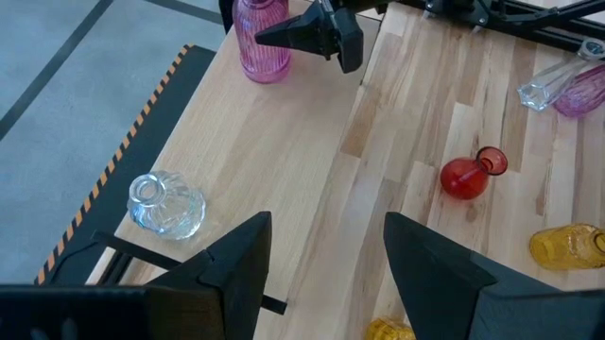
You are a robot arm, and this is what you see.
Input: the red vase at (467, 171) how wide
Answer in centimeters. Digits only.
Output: 5.6
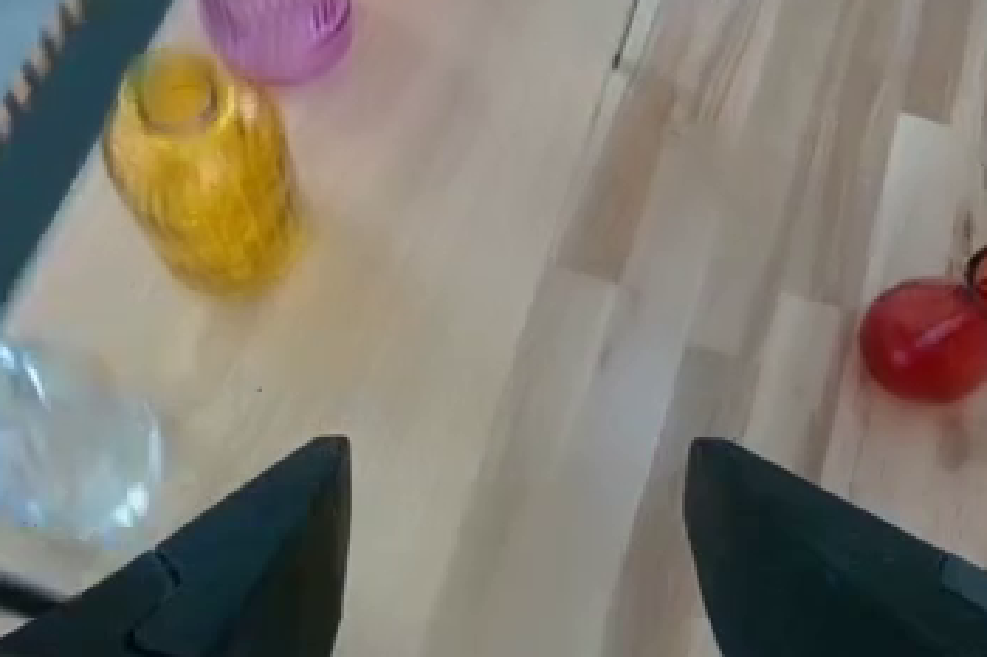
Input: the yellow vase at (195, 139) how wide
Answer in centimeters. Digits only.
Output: 5.7
